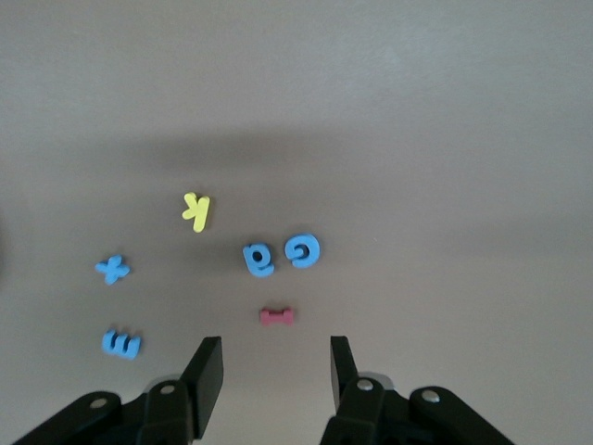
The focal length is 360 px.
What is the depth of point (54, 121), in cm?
31.2
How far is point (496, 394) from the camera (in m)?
0.387
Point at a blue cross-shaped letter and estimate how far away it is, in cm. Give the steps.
Location: (114, 271)
Edge pixels: (107, 259), (119, 278)
Size in pixels = √((119 − 107)² + (278 − 259)²) = 22 px
Actual size ≈ 2.2 cm
Distance = focal length × actual size / size in pixels = 360 × 2.2 / 22 = 36.0 cm
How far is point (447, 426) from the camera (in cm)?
9.3
